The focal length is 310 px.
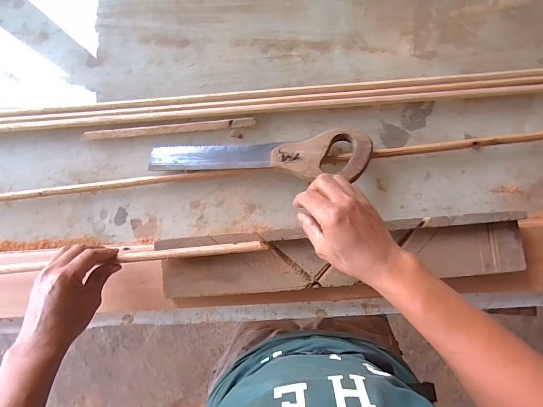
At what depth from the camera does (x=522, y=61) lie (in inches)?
20.96

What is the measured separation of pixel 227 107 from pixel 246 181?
0.415 ft

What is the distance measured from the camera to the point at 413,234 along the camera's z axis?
46.4 centimetres

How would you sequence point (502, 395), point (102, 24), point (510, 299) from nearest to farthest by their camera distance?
1. point (502, 395)
2. point (510, 299)
3. point (102, 24)

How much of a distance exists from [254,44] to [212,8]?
10.4 cm

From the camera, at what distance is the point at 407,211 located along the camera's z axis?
20.66 inches

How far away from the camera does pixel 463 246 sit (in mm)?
458

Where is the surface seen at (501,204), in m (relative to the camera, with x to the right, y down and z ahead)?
(0.372, 0.002, 0.508)

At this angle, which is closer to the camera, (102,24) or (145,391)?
(102,24)

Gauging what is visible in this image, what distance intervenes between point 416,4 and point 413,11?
0.013 metres

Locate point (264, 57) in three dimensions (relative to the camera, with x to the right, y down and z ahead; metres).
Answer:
(-0.012, -0.257, 0.551)

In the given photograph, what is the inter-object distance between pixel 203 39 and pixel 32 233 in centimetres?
45.3

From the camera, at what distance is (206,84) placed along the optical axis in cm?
54.9

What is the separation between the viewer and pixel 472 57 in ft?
1.768

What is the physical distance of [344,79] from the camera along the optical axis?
1.772 feet

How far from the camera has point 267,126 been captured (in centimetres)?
53.5

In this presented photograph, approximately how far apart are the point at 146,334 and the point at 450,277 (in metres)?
1.318

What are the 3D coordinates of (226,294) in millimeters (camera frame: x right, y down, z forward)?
(-66, 134, 466)

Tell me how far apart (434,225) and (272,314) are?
0.937 feet

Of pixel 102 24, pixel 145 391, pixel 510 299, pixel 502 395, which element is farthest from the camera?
pixel 145 391

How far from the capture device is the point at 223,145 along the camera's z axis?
526 mm

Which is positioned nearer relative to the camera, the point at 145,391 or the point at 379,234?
the point at 379,234
